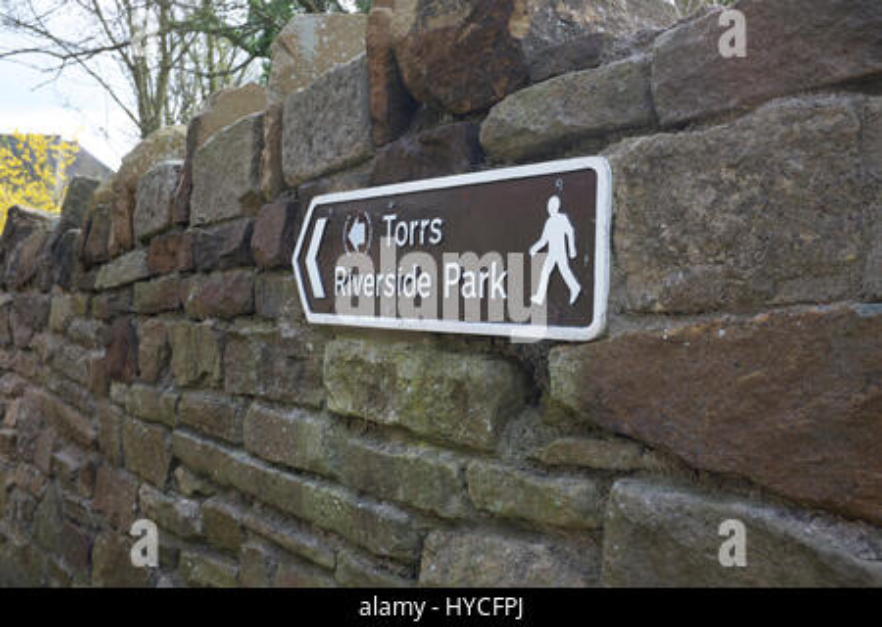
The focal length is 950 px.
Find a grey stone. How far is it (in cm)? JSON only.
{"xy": [745, 212], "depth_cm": 124.2}
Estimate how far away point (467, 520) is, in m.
1.532
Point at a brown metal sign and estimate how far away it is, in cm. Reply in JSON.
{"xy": [465, 255], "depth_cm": 151.6}
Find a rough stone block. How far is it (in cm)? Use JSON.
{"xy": [304, 498], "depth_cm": 183.7}
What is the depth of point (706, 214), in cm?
127.2
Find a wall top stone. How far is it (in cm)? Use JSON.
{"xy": [312, 49], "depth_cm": 203.9}
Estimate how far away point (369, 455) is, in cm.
170.0
